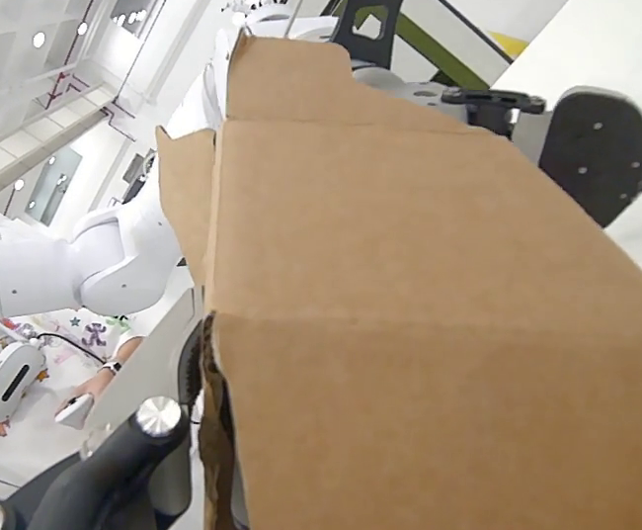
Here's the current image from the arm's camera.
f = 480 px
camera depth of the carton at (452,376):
3 inches
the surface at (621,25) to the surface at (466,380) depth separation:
14 inches
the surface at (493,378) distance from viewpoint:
3 inches
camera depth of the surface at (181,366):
4 inches
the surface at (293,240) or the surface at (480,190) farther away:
The surface at (480,190)
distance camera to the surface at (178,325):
4 inches
